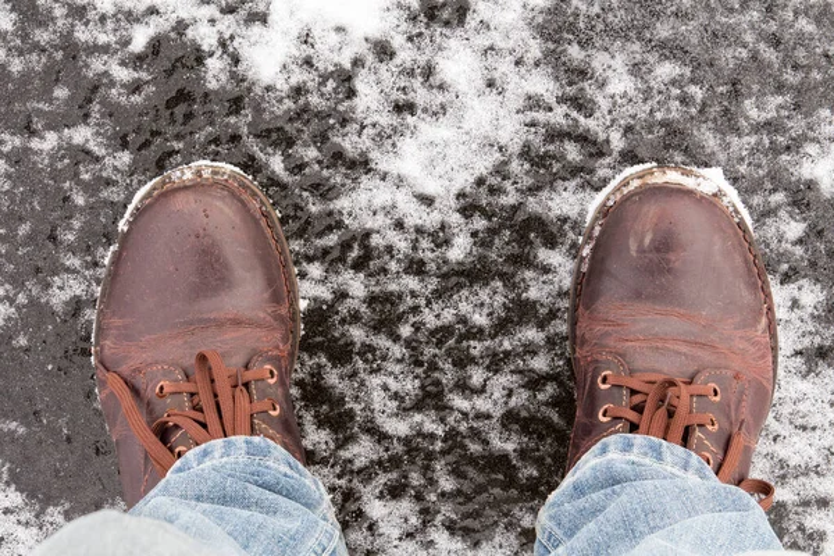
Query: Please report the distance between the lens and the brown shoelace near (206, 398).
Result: The brown shoelace near (206, 398) has a depth from the camera of 57.6cm.
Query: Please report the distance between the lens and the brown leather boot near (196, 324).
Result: The brown leather boot near (196, 324) has a depth from the camera of 59.4cm.
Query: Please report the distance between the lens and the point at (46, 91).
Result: The point at (46, 91) has a depth from the camera of 61.0cm.
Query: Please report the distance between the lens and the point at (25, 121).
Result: The point at (25, 121) has a depth from the camera of 61.1cm.
